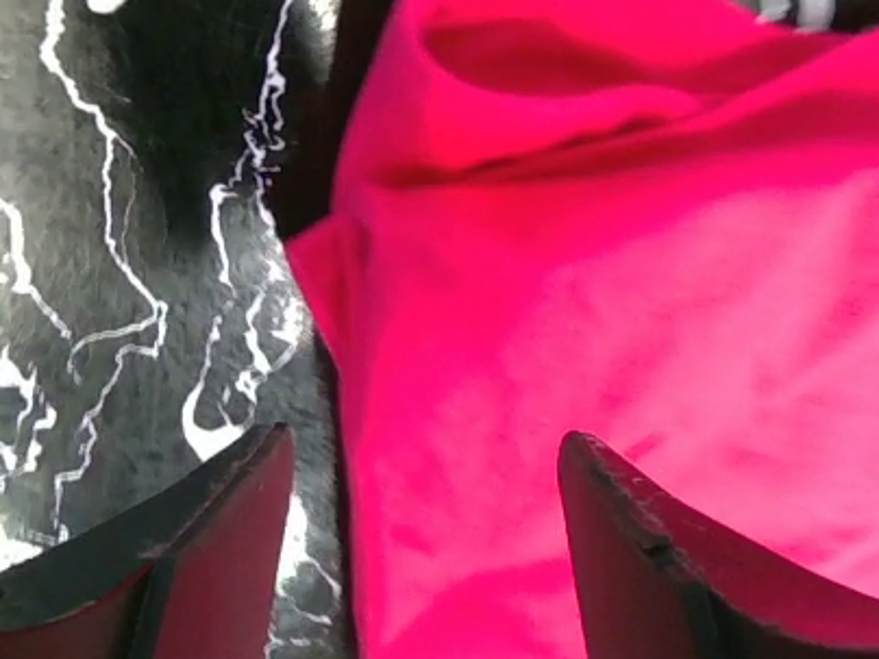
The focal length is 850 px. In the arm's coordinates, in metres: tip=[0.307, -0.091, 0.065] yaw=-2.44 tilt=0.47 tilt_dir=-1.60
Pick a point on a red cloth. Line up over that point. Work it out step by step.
Red cloth: at (812, 268)
Where the gripper would land: (383, 371)
Gap right in the picture ≈ 0.098 m
Gap up in the picture ≈ 0.013 m
Picture right, in the arm's axes = (cos(yaw), sin(yaw)) = (cos(-2.44), sin(-2.44)) = (-0.764, -0.645)
Picture up, in the arm's axes = (-sin(yaw), cos(yaw)) = (0.645, -0.764)
Move = gap right × picture right + gap up × picture up = 0.098 × (-0.764, -0.645) + 0.013 × (0.645, -0.764) = (-0.066, -0.073) m
Goal = tip + move = (0.307, -0.091) + (-0.066, -0.073) = (0.241, -0.164) m
Length of the move = √((-0.066)² + (-0.073)²) = 0.098 m
Already lined up (within 0.02 m)? 0.098 ≥ 0.02, so no
